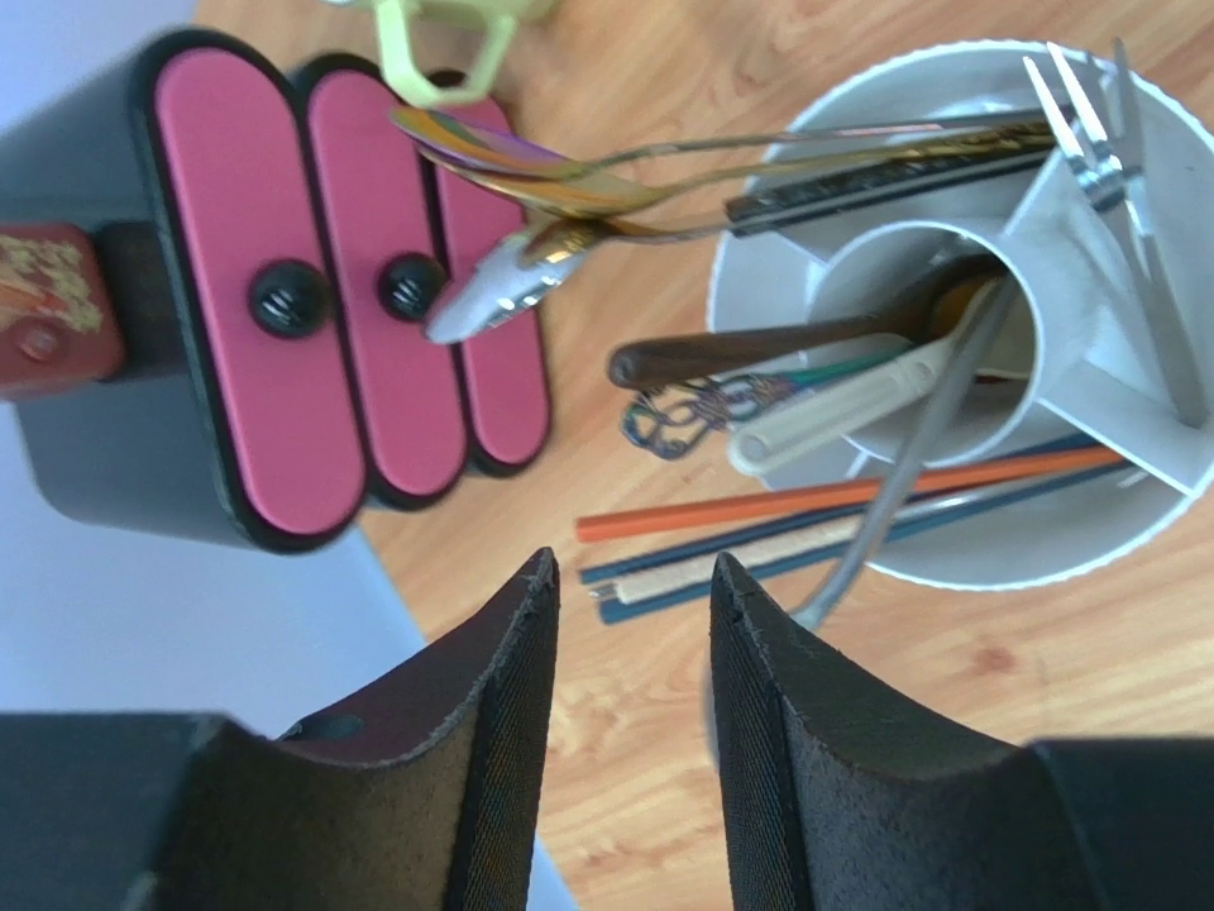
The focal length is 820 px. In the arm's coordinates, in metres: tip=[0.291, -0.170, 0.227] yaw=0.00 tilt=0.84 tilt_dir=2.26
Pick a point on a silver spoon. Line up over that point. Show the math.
Silver spoon: at (906, 457)
Spot straight below the gripper: (859, 451)
Error right in the image ≈ 0.016 m
Error up in the image ≈ 0.002 m
Image right, in the arm's axes = (cos(yaw), sin(yaw)) = (cos(0.00), sin(0.00)) = (1.000, 0.000)
Image up, in the arm's axes = (-sin(yaw), cos(yaw)) = (0.000, 1.000)
Move = error right × image right + error up × image up = 0.016 × (1.000, 0.000) + 0.002 × (0.000, 1.000) = (0.016, 0.002) m
Goal = tip + move = (0.291, -0.170) + (0.016, 0.002) = (0.307, -0.168) m
Distance to move = √(0.016² + 0.002²) = 0.016 m
Already lined up (within 0.02 m)? 0.016 < 0.02, so yes
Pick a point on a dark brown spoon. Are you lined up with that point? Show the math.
Dark brown spoon: at (731, 352)
Spot straight below the gripper: (859, 451)
Error right in the image ≈ -0.019 m
Error up in the image ≈ 0.031 m
Image right, in the arm's axes = (cos(yaw), sin(yaw)) = (cos(0.00), sin(0.00)) = (1.000, 0.000)
Image up, in the arm's axes = (-sin(yaw), cos(yaw)) = (0.000, 1.000)
Move = error right × image right + error up × image up = -0.019 × (1.000, 0.000) + 0.031 × (0.000, 1.000) = (-0.019, 0.031) m
Goal = tip + move = (0.291, -0.170) + (-0.019, 0.031) = (0.272, -0.139) m
Distance to move = √((-0.019)² + 0.031²) = 0.036 m
Lined up (within 0.02 m)? 0.036 ≥ 0.02, so no
